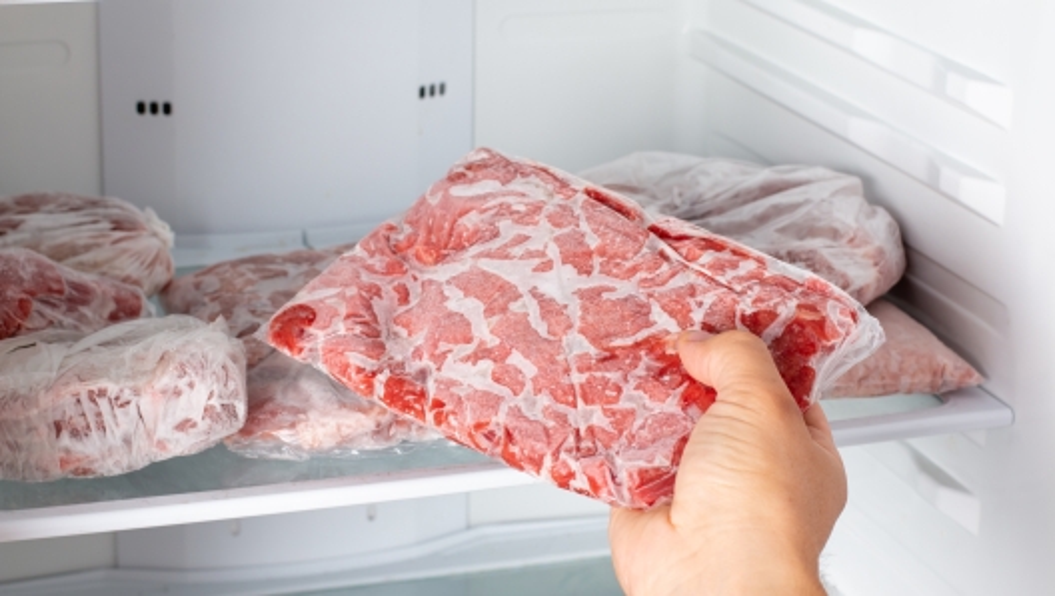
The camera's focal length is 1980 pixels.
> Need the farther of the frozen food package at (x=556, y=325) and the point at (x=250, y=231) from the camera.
The point at (x=250, y=231).
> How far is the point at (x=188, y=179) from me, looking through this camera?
1192 millimeters.
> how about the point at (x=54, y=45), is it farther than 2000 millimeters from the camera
Nope.
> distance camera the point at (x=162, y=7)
1147 millimeters.
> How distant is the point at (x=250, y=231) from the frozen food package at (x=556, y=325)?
337 millimeters.
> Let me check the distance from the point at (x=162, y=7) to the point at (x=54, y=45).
66 millimeters.
